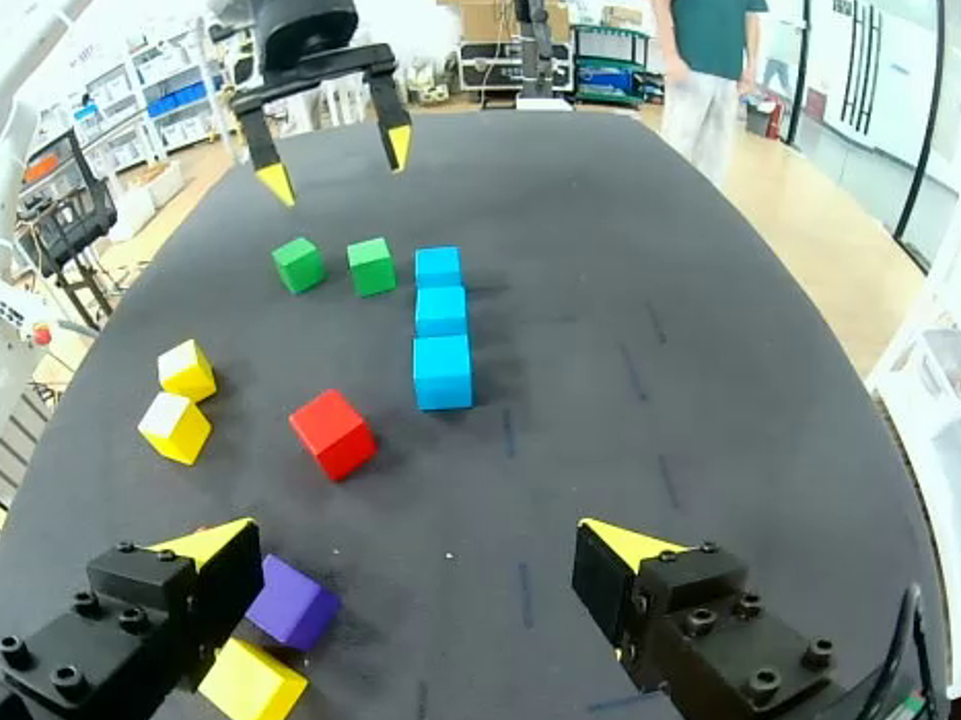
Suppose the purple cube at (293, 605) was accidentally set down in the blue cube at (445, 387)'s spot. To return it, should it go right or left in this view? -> left
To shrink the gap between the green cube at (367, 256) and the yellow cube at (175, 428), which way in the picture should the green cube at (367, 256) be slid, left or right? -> left
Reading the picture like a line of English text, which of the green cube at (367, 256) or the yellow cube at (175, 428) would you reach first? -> the yellow cube
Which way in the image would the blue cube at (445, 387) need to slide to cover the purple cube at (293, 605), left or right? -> left
